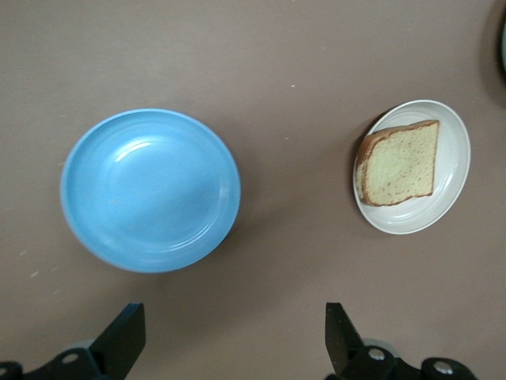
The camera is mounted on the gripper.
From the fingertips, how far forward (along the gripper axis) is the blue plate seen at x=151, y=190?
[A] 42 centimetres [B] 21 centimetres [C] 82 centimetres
[B]

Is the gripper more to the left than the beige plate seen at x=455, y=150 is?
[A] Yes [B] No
[A]

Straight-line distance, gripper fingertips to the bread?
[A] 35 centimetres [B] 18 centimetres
[A]

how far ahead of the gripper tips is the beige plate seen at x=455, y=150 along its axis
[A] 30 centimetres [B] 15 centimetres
[A]

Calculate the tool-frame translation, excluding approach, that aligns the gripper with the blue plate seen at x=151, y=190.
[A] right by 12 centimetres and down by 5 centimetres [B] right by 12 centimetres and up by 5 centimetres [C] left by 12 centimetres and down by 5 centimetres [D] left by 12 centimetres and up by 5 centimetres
[D]

